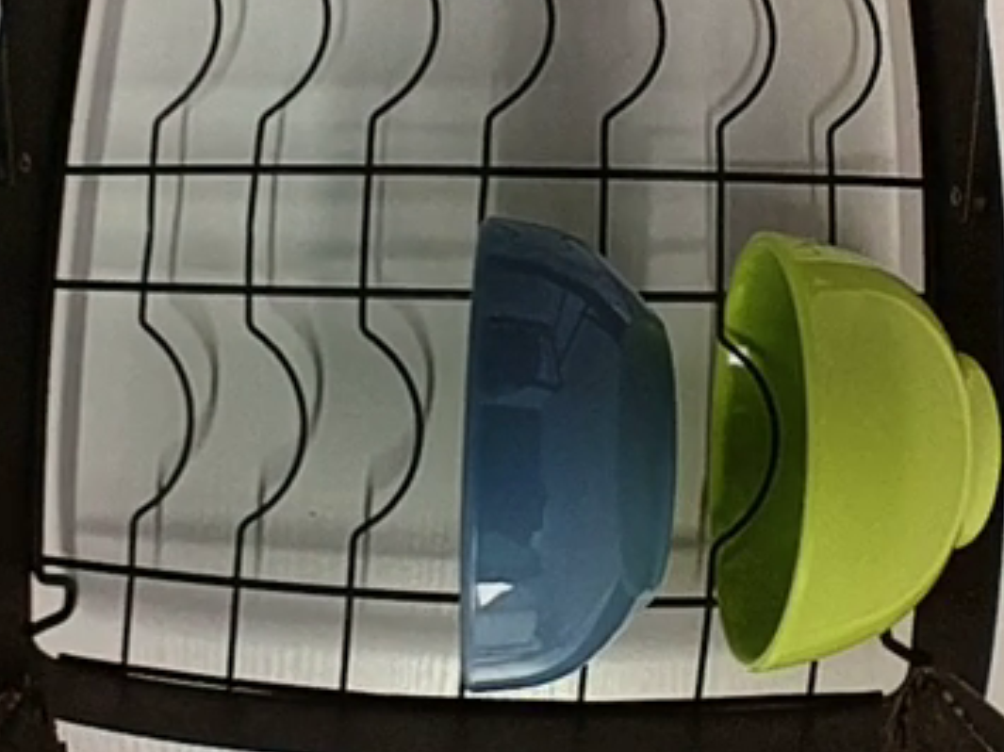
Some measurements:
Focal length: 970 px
Prompt: A puck slides from the green bowl at pixel (x=852, y=422) horizontally toward the left border of the image. Will it go over the image's central vertical line?
a: no b: yes
Response: b

Prompt: To protect a centred gripper from the green bowl at pixel (x=852, y=422), on which side should a bumper pad go, right or left?
a: right b: left
Response: a

